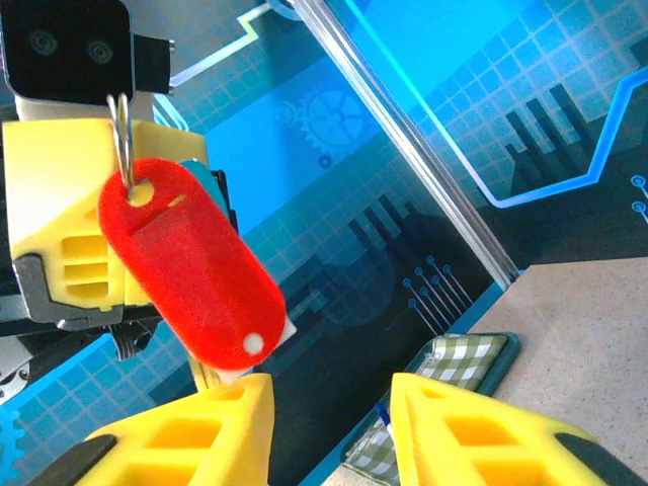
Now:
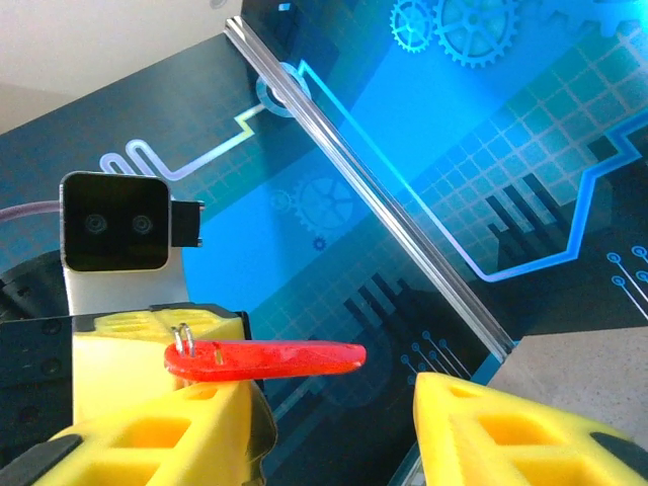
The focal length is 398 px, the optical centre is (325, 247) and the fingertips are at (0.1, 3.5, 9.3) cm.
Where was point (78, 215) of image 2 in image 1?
[22, 31]
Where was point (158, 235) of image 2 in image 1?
[120, 69]
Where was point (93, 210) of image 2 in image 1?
[40, 27]
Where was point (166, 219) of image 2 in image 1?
[128, 50]
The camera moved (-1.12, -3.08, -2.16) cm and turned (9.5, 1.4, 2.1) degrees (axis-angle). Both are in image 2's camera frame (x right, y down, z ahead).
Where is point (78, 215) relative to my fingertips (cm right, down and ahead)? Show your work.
Same point in image 1: (22, 31)
Lens distortion: small
Without the rotation = (22, 31) rotated by (-9.5, -1.4, -2.1) degrees = (22, 117)
Disparity in y = 117 - 215 = -98 px
Pixels from centre = 117 - 247 = -130 px
Depth = (focal length * move down - pixels from centre * move ahead) / disparity = (398 * (-3.08) - (-130) * (-2.16)) / (-98) = (-1225.84 - 280.8) / (-98) = -1506.64 / (-98) = 15.4 cm
Right of the camera ~ -9.7 cm
Down from the camera ~ -1.3 cm
Offset = (right, down, depth) - fingertips = (-9.7, -1.3, 15.4) - (0.1, 3.5, 9.3) = (-9.8, -4.8, 6.1) cm
If I closed now, would that point be between the fingertips? no
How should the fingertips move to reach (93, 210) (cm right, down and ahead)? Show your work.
Same point in image 1: (40, 27)
Lens distortion: small
Without the rotation = (40, 27) rotated by (-9.5, -1.4, -2.1) degrees = (40, 113)
Disparity in y = 113 - 210 = -97 px
Pixels from centre = 113 - 247 = -134 px
Depth = (focal length * move down - pixels from centre * move ahead) / disparity = (398 * (-3.08) - (-134) * (-2.16)) / (-97) = (-1225.84 - 289.44) / (-97) = -1515.28 / (-97) = 15.6 cm
Right of the camera = (x - centre x) * depth / focal length = (93 - 325) * 15.6 / 398 = -9.1 cm
Down from the camera = (y - centre y) * depth / focal length = (210 - 247) * 15.6 / 398 = -1.5 cm
Offset = (right, down, depth) - fingertips = (-9.1, -1.5, 15.6) - (0.1, 3.5, 9.3) = (-9.2, -5.0, 6.3) cm
If I closed now, would that point be between the fingertips? no
